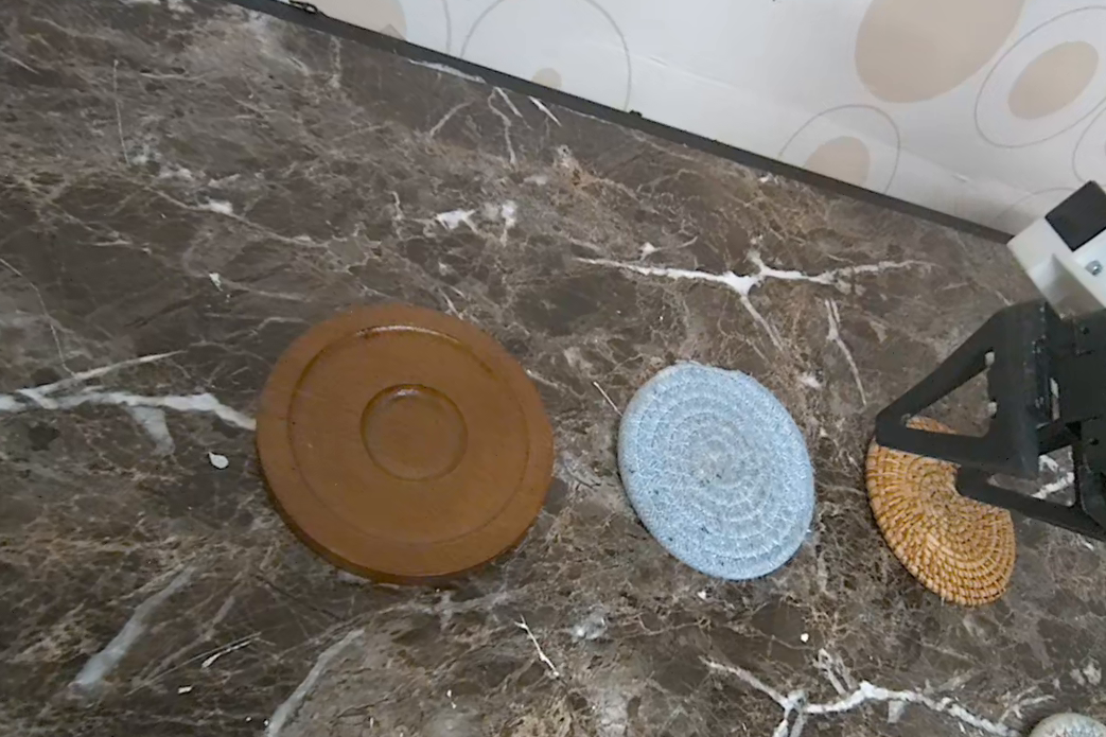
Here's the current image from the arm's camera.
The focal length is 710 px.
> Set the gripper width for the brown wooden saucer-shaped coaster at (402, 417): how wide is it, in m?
0.107
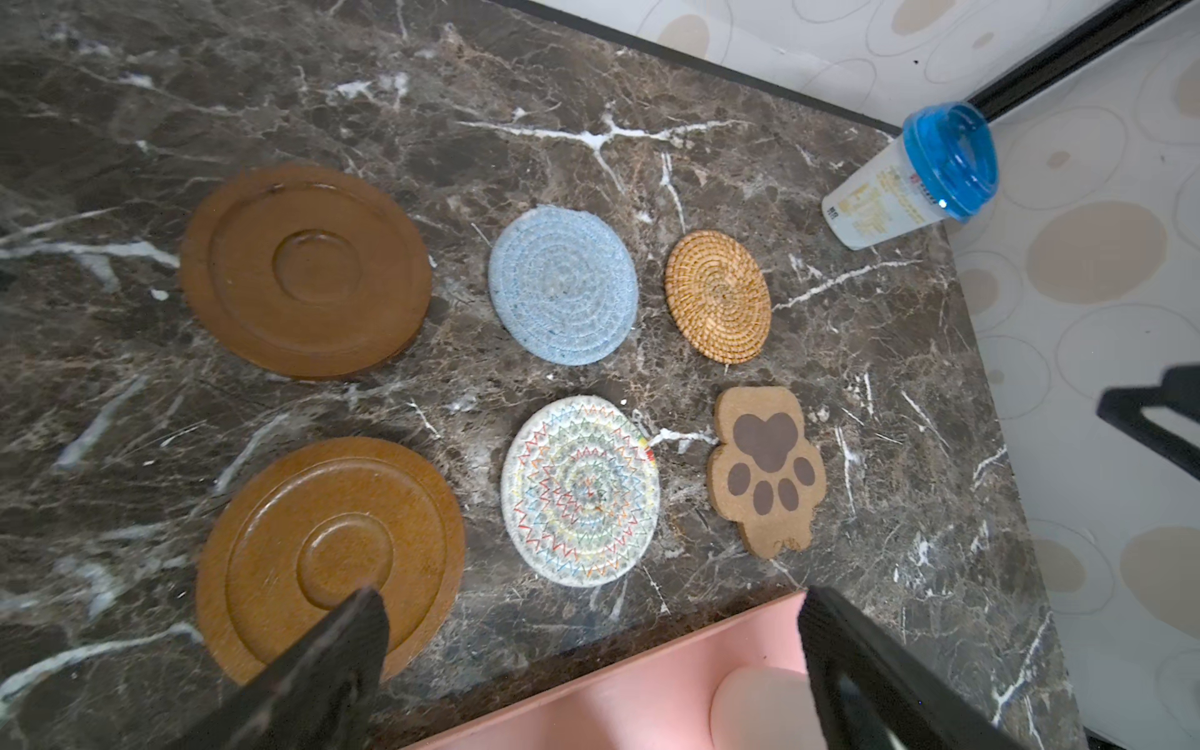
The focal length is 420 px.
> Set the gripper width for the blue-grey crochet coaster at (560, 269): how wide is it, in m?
0.104
